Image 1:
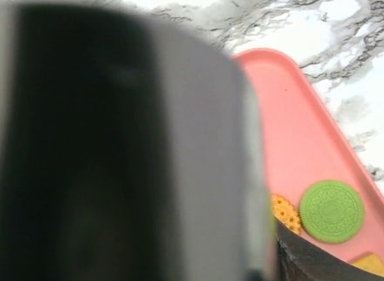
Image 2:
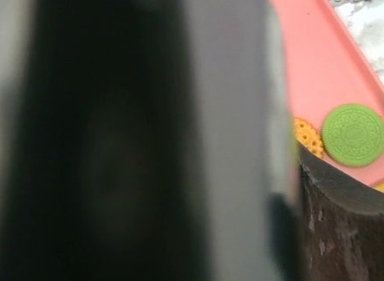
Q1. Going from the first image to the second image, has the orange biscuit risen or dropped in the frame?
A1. Risen.

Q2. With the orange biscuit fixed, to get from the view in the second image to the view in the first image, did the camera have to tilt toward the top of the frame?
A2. Yes.

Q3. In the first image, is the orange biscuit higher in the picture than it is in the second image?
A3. No.

